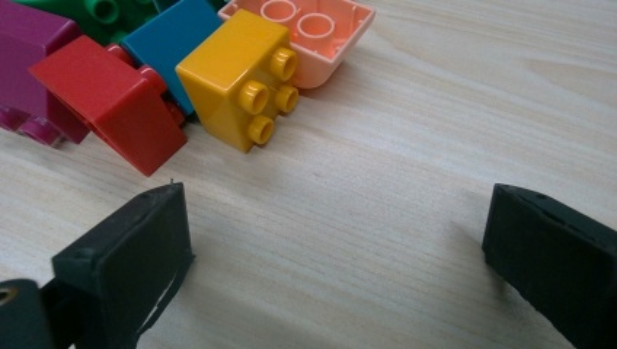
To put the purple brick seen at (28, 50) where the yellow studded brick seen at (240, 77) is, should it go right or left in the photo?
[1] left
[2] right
2
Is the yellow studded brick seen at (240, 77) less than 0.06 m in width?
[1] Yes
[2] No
1
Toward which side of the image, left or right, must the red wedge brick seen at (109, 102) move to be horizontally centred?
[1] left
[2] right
2
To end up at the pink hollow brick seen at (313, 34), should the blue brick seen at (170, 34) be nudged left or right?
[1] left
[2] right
2
